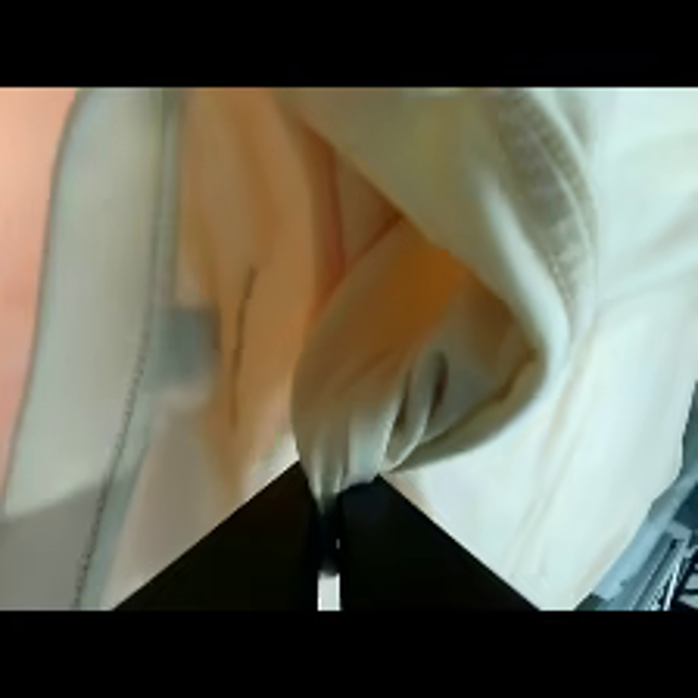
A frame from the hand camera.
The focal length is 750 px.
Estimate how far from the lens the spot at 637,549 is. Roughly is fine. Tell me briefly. 28 inches or so.
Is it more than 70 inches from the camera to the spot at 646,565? No.
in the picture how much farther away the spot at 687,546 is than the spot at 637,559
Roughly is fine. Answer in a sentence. That's about 6 inches.
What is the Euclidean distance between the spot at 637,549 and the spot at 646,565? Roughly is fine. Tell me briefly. Straight line: 3 inches.
